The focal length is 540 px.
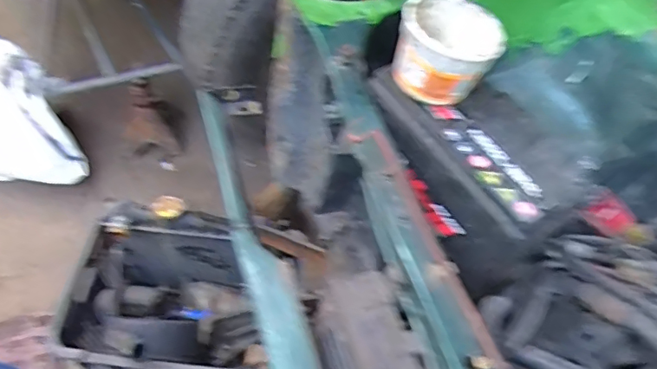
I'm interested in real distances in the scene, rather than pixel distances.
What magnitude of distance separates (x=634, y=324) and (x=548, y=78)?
33.7 centimetres

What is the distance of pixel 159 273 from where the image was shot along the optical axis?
1.40 meters

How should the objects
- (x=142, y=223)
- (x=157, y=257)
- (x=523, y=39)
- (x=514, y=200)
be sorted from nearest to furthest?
(x=514, y=200) < (x=523, y=39) < (x=142, y=223) < (x=157, y=257)

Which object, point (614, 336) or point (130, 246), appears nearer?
point (614, 336)

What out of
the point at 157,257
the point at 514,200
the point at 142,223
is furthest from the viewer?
the point at 157,257

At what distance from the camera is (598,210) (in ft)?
2.53

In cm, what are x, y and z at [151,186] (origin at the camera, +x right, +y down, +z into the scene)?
(-58.7, 0.7, 176.4)

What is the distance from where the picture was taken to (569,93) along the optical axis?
739 millimetres

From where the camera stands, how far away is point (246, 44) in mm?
1416

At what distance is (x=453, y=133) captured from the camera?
54.4 centimetres

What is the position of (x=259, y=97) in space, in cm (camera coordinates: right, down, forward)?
(-9.9, -12.5, 76.8)

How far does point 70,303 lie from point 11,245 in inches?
21.77

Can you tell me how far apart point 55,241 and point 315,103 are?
4.087 ft

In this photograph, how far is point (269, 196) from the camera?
153.0cm

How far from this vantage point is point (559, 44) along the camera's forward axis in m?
0.73

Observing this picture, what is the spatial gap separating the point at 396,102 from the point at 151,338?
0.89 metres

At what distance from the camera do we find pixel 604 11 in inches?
28.09

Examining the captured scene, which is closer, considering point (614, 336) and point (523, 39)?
point (614, 336)

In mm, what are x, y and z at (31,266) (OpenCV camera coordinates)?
(-895, 247, 1599)

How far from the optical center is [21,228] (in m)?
1.68

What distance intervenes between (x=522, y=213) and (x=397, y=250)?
0.12 m

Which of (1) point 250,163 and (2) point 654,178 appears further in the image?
(1) point 250,163

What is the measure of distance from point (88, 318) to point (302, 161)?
0.81 m
